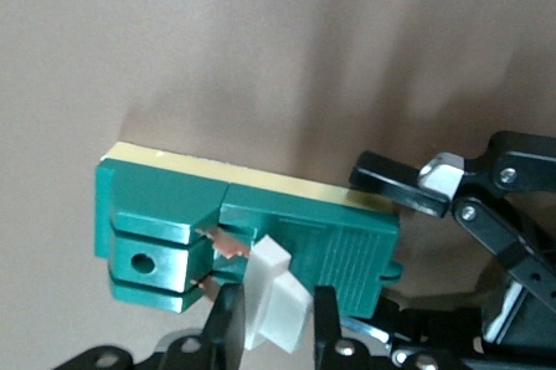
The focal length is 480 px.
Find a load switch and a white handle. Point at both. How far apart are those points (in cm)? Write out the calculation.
Load switch: at (179, 215), depth ≈ 16.4 cm
White handle: at (273, 302), depth ≈ 15.7 cm
Gap in the image plane ≈ 4.2 cm
Depth gap = 16.4 - 15.7 = 0.7 cm
Straight-line distance = √(gap in the image plane² + depth gap²) = √(4.2² + 0.7²) = 4.3 cm
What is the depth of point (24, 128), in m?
0.201
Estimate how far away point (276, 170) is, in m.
0.201
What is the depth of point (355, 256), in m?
0.181
